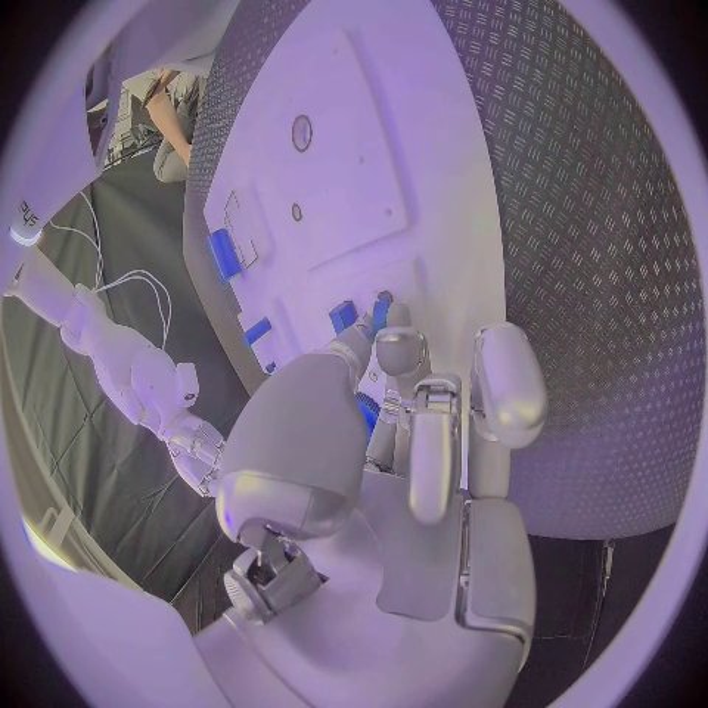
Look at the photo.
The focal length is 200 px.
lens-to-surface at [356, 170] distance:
10 cm
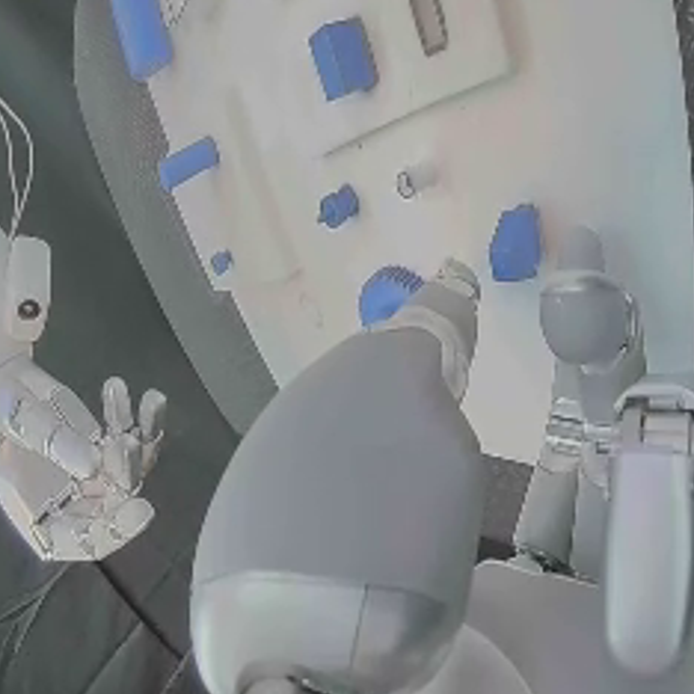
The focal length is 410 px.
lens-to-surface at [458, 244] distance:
17 cm
